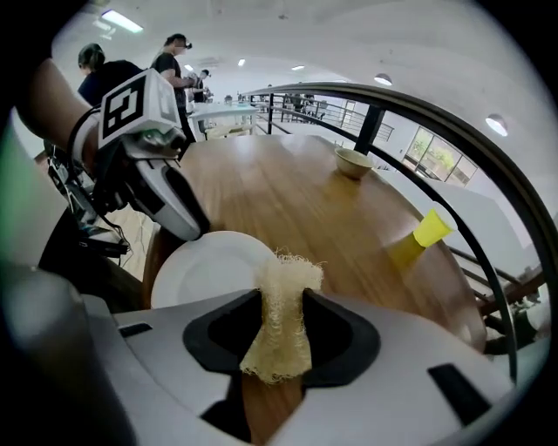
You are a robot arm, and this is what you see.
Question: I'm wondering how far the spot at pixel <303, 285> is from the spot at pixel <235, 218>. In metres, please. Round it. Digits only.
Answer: 0.15

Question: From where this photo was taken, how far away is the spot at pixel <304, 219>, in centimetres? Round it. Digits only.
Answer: 22

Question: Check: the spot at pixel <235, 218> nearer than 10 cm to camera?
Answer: no

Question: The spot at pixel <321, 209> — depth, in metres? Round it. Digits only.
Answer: 0.24

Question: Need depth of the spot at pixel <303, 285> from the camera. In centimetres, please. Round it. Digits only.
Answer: 11

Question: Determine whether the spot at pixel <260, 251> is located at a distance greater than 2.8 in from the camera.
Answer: yes

